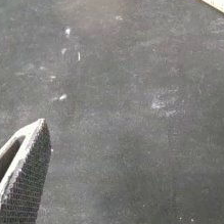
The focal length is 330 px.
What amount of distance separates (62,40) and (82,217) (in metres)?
0.14

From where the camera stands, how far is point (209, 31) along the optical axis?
261 mm

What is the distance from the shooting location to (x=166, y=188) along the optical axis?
20.3 cm

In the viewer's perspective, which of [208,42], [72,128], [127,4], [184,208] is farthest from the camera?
[127,4]

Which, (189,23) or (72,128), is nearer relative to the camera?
(72,128)

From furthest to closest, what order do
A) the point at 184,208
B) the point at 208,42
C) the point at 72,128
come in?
the point at 208,42 → the point at 72,128 → the point at 184,208

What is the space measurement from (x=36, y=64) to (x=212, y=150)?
5.70 inches

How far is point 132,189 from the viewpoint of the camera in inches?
8.07

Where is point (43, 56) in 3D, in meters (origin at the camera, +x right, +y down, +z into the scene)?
(-0.051, -0.042, 0.263)

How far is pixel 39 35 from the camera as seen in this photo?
274 mm

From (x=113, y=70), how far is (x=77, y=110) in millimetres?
42

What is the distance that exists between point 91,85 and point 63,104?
25 mm

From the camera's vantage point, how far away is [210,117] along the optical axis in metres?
0.22

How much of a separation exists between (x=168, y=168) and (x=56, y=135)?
3.09 inches

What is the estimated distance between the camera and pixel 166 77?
0.797 ft

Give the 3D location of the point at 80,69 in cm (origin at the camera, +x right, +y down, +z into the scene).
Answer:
(-2.3, -3.2, 25.4)

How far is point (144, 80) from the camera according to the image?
24.4 cm

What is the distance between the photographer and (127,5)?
28.2 cm

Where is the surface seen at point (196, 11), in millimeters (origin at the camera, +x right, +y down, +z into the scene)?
(70, -82, 272)

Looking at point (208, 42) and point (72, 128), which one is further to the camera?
point (208, 42)

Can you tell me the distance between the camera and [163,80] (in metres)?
0.24

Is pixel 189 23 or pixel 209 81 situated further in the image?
pixel 189 23

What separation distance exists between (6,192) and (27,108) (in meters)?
0.16
